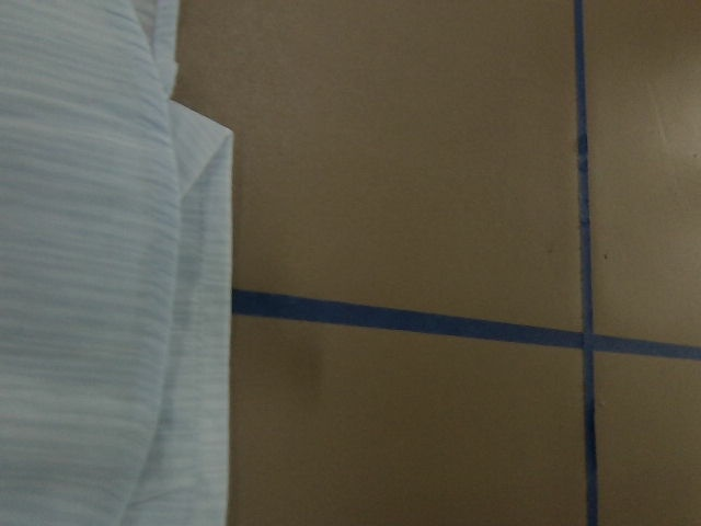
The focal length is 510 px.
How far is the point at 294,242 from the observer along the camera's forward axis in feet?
0.706

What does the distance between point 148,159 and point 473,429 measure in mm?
194

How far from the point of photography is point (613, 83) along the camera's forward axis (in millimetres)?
371

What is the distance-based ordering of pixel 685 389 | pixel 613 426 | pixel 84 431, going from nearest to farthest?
pixel 84 431 → pixel 613 426 → pixel 685 389

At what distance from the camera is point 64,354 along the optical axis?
160mm

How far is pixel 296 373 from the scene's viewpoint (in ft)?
0.680

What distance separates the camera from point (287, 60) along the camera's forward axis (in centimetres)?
22.7

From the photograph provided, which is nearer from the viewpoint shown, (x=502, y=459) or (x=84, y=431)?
(x=84, y=431)

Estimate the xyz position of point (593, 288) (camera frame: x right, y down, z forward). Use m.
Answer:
(0.153, 0.017, 0.322)

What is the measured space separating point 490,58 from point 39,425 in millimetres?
287

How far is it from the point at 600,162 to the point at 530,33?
99mm

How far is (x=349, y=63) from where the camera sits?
0.246 m

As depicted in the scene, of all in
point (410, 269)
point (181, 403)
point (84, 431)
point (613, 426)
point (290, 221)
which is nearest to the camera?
point (84, 431)

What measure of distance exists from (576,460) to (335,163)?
21.7 centimetres

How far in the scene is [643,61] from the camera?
15.75 inches

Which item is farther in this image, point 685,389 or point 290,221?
point 685,389

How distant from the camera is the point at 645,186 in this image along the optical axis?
1.225 ft

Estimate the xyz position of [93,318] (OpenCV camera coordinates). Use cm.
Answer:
(-8.5, 1.9, 16.6)

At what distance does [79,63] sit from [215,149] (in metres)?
0.054

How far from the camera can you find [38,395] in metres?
0.154

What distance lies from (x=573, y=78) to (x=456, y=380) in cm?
22.9

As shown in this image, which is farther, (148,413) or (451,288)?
(451,288)

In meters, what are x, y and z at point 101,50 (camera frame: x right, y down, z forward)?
(-0.089, -0.075, 0.179)
